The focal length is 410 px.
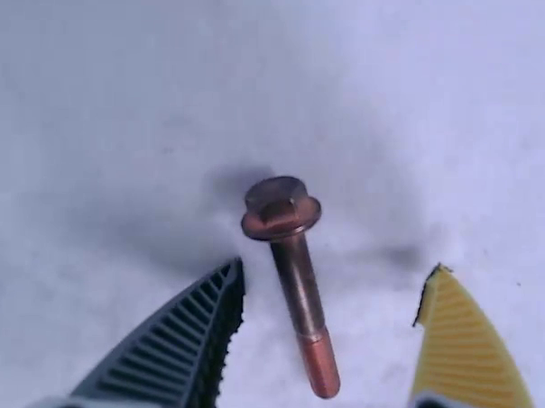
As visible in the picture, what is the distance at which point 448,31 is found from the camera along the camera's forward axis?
10.4 centimetres

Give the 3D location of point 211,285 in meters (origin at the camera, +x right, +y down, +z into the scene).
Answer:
(-0.016, 0.022, 0.108)

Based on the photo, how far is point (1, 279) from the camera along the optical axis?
10.9cm

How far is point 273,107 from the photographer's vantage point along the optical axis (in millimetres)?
103

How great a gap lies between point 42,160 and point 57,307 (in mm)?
42

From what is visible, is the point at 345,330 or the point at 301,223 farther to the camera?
the point at 345,330

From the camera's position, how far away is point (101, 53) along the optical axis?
0.10 metres

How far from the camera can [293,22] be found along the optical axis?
0.10 meters

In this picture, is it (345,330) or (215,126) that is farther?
(345,330)

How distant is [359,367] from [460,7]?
10.9 cm

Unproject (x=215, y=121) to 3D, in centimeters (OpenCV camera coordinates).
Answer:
(-1.4, -2.1, 10.2)

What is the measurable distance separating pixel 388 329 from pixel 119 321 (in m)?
0.08

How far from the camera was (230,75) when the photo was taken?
3.90 inches

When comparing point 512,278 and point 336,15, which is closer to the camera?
point 336,15

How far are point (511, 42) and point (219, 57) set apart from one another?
2.98 inches

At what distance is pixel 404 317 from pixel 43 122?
11.6 cm

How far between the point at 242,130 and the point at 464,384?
7.5 cm

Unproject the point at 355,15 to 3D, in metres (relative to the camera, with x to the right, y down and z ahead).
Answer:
(0.020, -0.045, 0.099)

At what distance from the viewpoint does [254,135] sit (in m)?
0.10

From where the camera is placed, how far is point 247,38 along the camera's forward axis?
0.10m

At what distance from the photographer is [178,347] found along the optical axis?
91 millimetres
